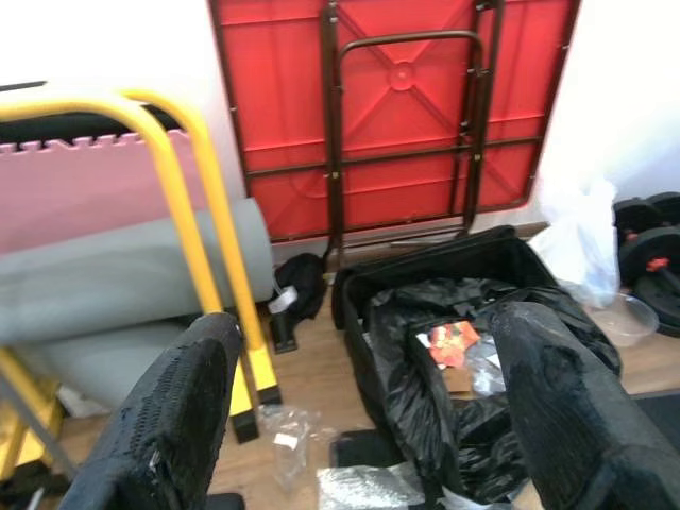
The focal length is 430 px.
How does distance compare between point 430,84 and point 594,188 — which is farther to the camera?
point 594,188

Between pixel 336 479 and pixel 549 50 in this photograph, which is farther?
pixel 549 50

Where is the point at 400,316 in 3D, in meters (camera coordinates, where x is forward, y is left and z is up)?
(1.016, -0.129, -0.142)

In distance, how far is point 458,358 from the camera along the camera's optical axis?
968mm

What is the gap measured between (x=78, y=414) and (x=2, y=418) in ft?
0.484

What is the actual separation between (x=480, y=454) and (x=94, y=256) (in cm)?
88.5

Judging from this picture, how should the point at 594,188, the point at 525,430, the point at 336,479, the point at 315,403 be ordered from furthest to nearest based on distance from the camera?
the point at 594,188 > the point at 315,403 > the point at 336,479 > the point at 525,430

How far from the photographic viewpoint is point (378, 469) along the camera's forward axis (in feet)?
2.997

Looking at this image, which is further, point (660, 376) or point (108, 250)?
point (660, 376)

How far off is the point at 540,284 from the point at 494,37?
0.594m

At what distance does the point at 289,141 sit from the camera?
109.4 cm

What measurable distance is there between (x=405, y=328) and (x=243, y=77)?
2.259 ft

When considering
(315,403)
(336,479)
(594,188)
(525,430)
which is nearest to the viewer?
(525,430)

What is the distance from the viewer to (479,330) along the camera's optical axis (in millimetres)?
1000

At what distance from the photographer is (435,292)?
1.029 m

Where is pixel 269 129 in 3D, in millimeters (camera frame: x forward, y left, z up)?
(1064, 186, 313)

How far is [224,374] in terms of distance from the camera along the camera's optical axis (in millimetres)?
92

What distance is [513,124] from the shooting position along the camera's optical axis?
120.8 centimetres

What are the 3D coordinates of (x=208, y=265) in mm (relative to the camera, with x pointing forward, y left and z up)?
(975, 307, -21)

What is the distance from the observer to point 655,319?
1.175m

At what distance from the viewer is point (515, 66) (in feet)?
3.658

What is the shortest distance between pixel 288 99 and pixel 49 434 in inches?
33.46

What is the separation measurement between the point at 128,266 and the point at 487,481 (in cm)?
84.2
